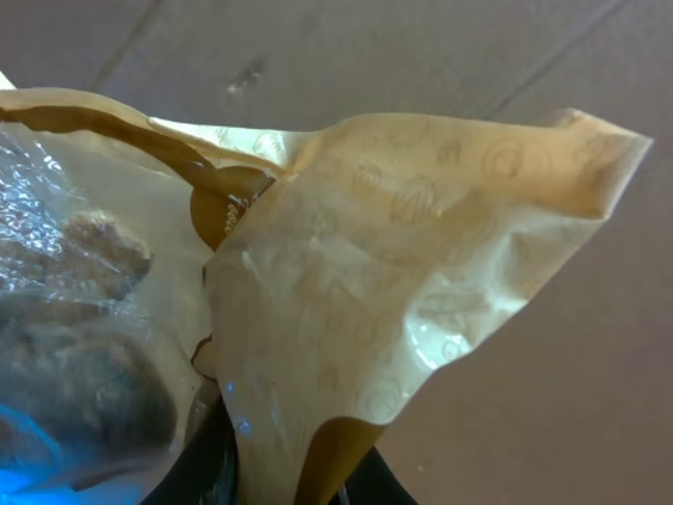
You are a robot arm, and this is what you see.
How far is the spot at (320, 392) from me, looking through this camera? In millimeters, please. 78 mm
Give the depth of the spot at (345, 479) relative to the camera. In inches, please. 2.4 in
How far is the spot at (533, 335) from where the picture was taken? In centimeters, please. 29.8 cm
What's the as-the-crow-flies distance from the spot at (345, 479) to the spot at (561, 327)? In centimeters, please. 27.6 cm
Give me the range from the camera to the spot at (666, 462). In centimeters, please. 39.3 cm
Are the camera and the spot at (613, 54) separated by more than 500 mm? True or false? false
